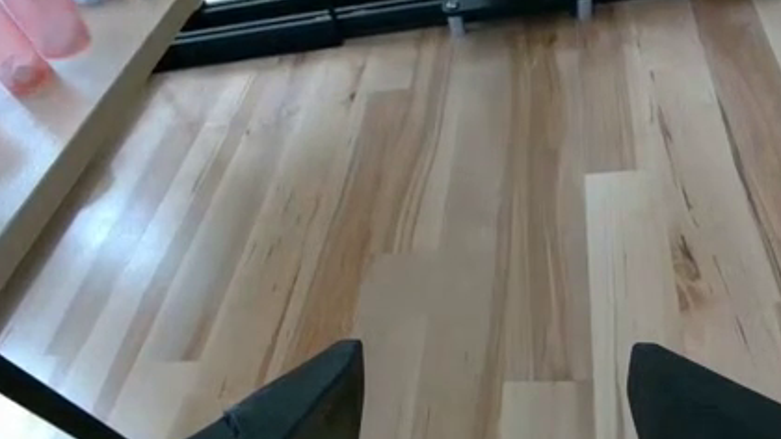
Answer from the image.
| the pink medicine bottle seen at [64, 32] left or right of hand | left |
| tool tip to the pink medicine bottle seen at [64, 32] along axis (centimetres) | 22.3 |
